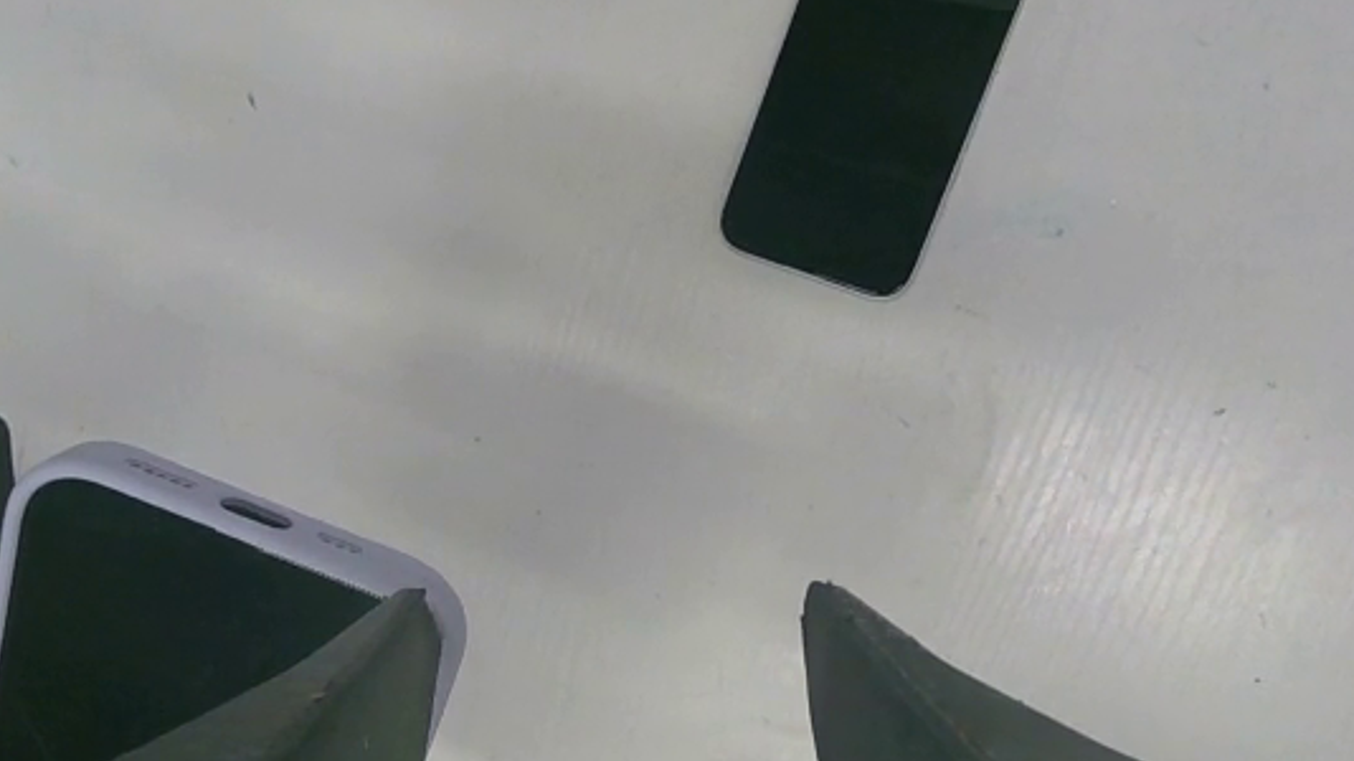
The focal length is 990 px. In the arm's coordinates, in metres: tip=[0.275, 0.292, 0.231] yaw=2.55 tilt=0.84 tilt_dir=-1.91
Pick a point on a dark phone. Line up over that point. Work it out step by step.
Dark phone: at (145, 617)
Going straight down, the gripper lands at: (795, 494)
Gap right in the image ≈ -0.071 m
Gap up in the image ≈ -0.002 m
Image right, in the arm's axes = (cos(yaw), sin(yaw)) = (cos(2.55), sin(2.55)) = (-0.830, 0.558)
Image up, in the arm's axes = (-sin(yaw), cos(yaw)) = (-0.558, -0.830)
Move = gap right × image right + gap up × image up = -0.071 × (-0.830, 0.558) + (-0.002) × (-0.558, -0.830) = (0.060, -0.038) m
Target = tip + move = (0.275, 0.292) + (0.060, -0.038) = (0.335, 0.254) m
Distance to move = √(0.060² + (-0.038)²) = 0.071 m
Already lined up (within 0.02 m)? 0.071 ≥ 0.02, so no
